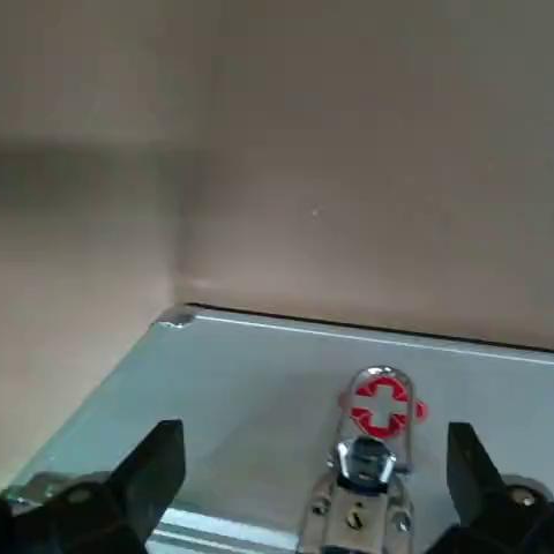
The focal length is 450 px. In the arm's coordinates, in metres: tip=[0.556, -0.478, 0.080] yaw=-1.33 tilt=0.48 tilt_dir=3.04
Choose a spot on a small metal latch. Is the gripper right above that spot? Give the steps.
Small metal latch: pixel (359, 513)
Spot straight below the gripper: (355, 297)
Error right in the picture ≈ 0.019 m
Error up in the picture ≈ -0.002 m
Picture right, in the arm's axes = (cos(yaw), sin(yaw)) = (cos(-1.33), sin(-1.33)) = (0.238, -0.971)
Picture up, in the arm's axes = (-sin(yaw), cos(yaw)) = (0.971, 0.238)
Move = error right · picture right + error up · picture up = 0.019 · (0.238, -0.971) + (-0.002) · (0.971, 0.238) = (0.003, -0.019) m
Target = tip + move = (0.556, -0.478) + (0.003, -0.019) = (0.559, -0.497) m
Length of the move = √(0.003² + (-0.019)²) = 0.019 m
Lined up (within 0.02 m)? 0.019 < 0.02, so yes
